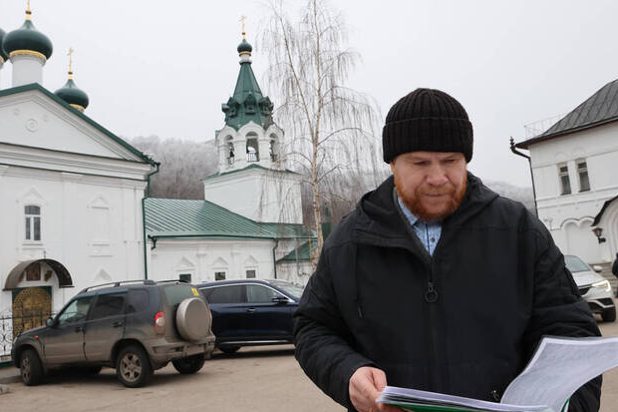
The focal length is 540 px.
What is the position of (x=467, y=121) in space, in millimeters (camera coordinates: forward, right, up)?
(1996, 574, 307)

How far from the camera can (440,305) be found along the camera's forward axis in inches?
72.7

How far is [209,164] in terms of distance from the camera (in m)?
65.2

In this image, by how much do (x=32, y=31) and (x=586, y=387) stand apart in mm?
24256

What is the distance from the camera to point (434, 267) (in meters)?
1.88

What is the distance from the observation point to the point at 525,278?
186 centimetres

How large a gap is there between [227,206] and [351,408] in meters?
32.8

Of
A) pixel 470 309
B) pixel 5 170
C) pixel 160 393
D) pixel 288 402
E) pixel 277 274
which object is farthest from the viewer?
pixel 277 274

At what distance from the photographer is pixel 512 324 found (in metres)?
1.81

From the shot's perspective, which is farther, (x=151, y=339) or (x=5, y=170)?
(x=5, y=170)

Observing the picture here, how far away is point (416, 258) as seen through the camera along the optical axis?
1.91 m

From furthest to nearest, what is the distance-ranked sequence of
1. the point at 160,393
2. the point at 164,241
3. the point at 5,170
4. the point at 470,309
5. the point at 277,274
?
the point at 277,274
the point at 164,241
the point at 5,170
the point at 160,393
the point at 470,309

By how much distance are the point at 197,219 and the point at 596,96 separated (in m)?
22.4

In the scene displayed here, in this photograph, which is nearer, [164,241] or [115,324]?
[115,324]

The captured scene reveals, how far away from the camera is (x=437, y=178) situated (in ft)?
6.25

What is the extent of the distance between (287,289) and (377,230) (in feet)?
38.4

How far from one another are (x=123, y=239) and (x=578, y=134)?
23.3 meters

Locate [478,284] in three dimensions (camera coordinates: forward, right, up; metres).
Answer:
(1.84, 0.56, -0.26)

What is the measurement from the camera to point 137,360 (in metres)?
9.67

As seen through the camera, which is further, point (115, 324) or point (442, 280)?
point (115, 324)

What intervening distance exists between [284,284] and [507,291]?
1224 centimetres

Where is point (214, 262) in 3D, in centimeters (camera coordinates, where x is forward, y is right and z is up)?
(2561, -448, -270)

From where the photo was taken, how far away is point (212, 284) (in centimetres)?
1363
